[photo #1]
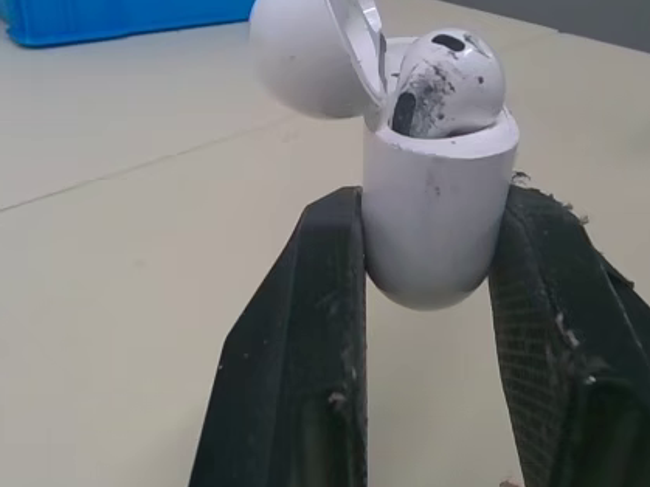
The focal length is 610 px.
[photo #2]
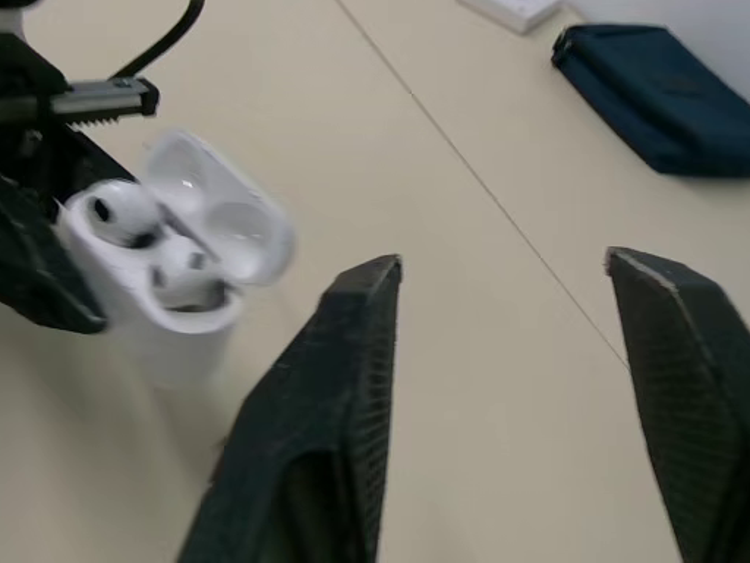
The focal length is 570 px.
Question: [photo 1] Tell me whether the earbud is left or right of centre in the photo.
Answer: right

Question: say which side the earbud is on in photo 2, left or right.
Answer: left

